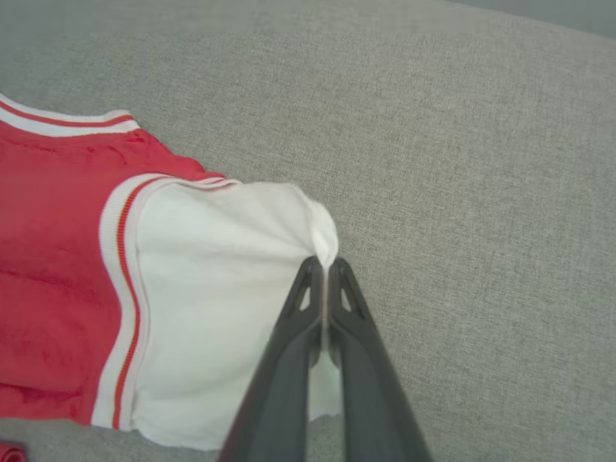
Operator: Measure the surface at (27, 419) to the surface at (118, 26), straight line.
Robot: Roughly 25.1 centimeters
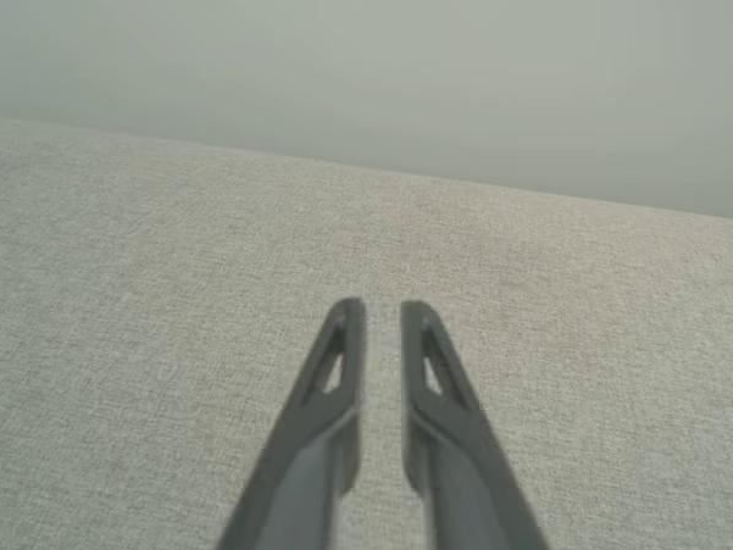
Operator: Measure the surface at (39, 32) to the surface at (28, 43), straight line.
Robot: Roughly 2.6 centimeters
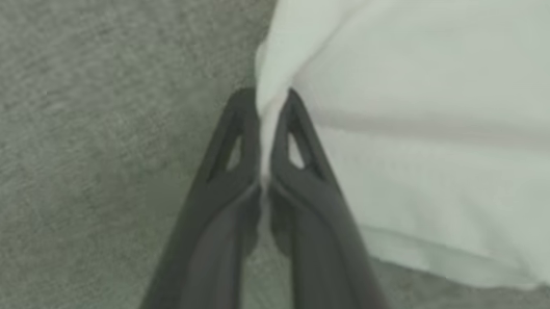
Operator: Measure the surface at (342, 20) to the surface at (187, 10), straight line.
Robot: Roughly 3.3 centimeters
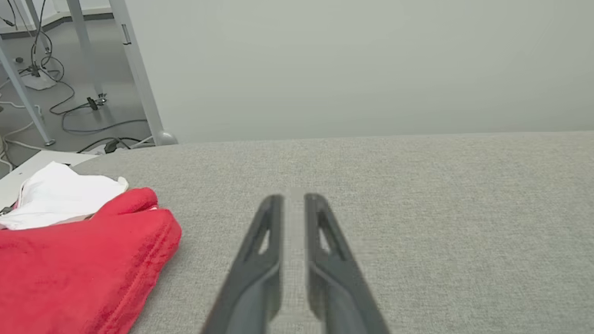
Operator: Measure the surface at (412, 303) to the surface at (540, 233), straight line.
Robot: Roughly 13.0 centimeters
